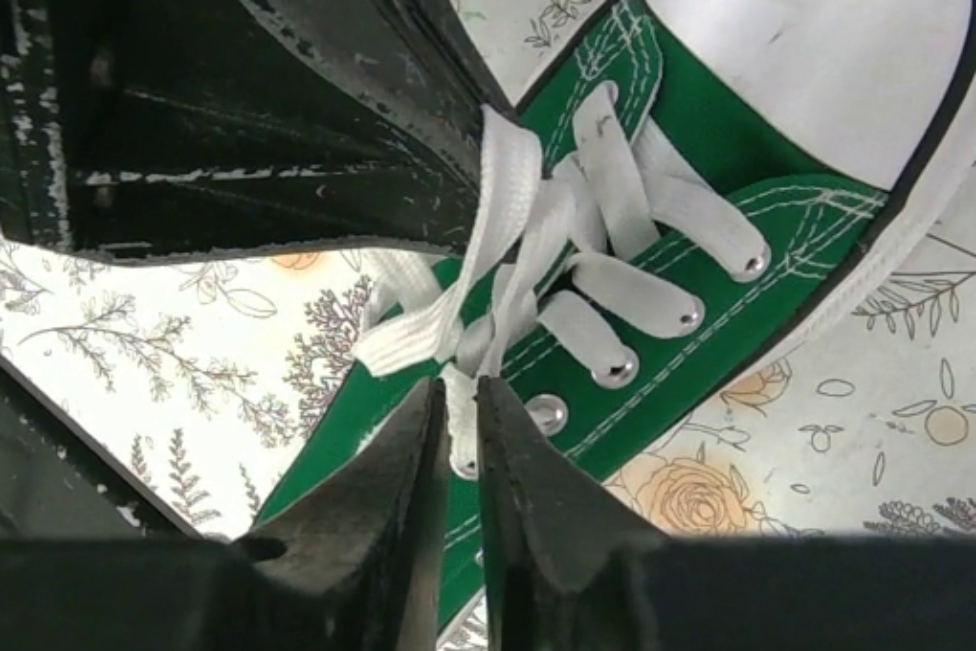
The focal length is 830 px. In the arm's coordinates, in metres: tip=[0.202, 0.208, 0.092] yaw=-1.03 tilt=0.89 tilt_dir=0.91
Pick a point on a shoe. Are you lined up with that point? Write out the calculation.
Shoe: at (758, 110)
Going straight down, the gripper lands at: (484, 383)
Error right in the picture ≈ 0.047 m
Error up in the picture ≈ 0.052 m
Picture right, in the arm's axes = (cos(yaw), sin(yaw)) = (cos(-1.03), sin(-1.03)) = (0.515, -0.857)
Picture up, in the arm's axes = (-sin(yaw), cos(yaw)) = (0.857, 0.515)
Move = error right · picture right + error up · picture up = 0.047 · (0.515, -0.857) + 0.052 · (0.857, 0.515) = (0.069, -0.013) m
Goal = tip + move = (0.202, 0.208) + (0.069, -0.013) = (0.271, 0.195) m
Length of the move = √(0.069² + (-0.013)²) = 0.070 m
Lined up (within 0.02 m)? 0.070 ≥ 0.02, so no
